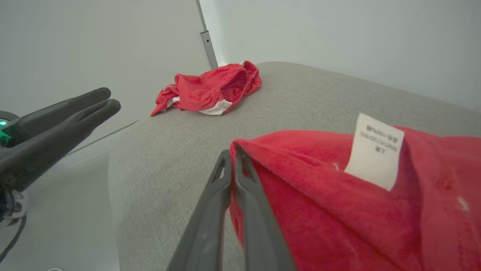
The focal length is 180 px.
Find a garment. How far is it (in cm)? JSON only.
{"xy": [207, 93], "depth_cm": 32.7}
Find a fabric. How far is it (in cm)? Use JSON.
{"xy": [156, 183], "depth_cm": 26.6}
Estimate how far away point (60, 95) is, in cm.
77.5
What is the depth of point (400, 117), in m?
0.22
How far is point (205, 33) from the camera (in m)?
0.97
